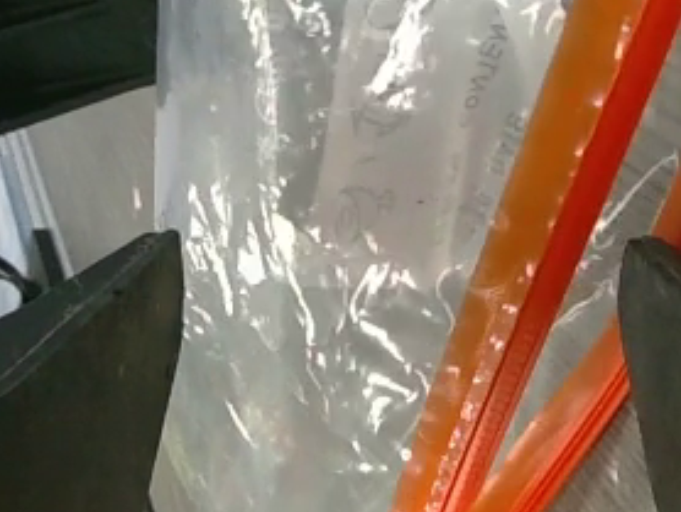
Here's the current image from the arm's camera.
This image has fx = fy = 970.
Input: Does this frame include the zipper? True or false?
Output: True.
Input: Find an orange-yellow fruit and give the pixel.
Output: Not in view.
